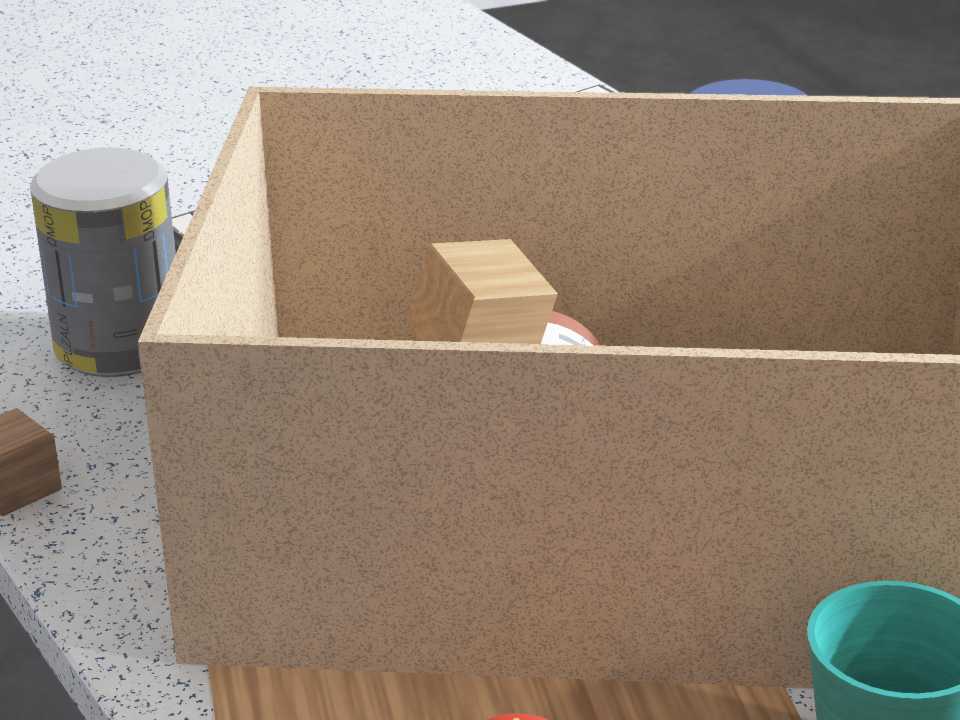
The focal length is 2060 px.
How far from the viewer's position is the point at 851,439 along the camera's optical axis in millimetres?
843

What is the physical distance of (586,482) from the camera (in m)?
0.865

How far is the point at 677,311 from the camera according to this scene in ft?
3.639

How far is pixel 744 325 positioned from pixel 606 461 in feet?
0.900

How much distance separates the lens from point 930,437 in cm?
84.0

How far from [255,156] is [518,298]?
7.39 inches

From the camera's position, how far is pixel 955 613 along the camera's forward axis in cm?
84.2

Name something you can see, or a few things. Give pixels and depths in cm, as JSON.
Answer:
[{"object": "block", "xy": [480, 295], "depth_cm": 93.8}]

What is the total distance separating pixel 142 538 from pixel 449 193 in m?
0.241

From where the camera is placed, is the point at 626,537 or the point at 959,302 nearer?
the point at 626,537

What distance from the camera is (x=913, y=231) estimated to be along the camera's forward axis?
1.073 m

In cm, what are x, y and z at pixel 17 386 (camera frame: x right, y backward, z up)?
(-25.7, -114.3, -1.5)

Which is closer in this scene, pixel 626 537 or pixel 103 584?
pixel 626 537

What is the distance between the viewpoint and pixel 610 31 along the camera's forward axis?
10.769 ft

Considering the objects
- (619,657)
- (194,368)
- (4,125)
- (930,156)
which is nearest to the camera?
(194,368)

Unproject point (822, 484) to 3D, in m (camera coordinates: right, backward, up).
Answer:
(0.142, -0.856, -0.052)

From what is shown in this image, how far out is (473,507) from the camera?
0.876 m

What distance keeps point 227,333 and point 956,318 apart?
388 millimetres
